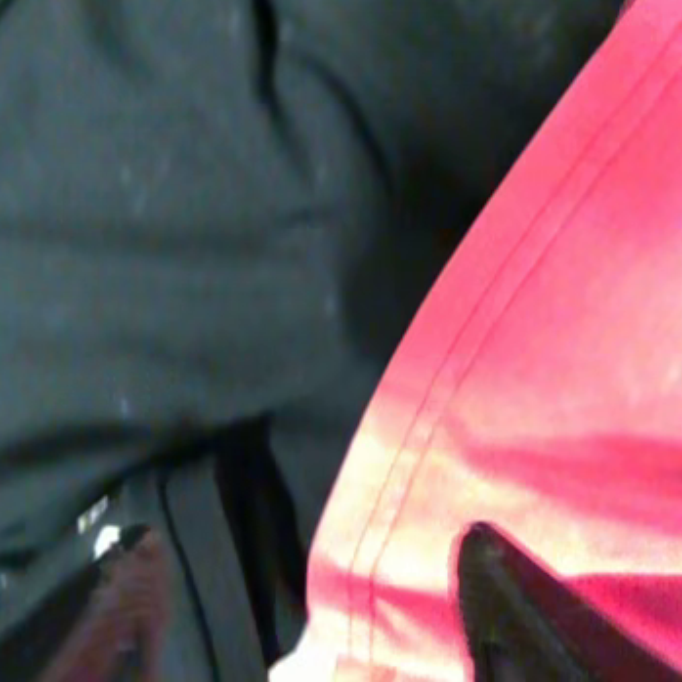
- Does the red cloth at pixel (651, 401) have to shift right or left so it's in the horizontal middle of the photo?
- left
- If the red cloth at pixel (651, 401) stays put, which way does the dark garment at pixel (83, 202) go to reach it, right or left?
- right
- Picture-wise, is the red cloth at pixel (651, 401) up or down from the dark garment at pixel (83, 202)?
- down
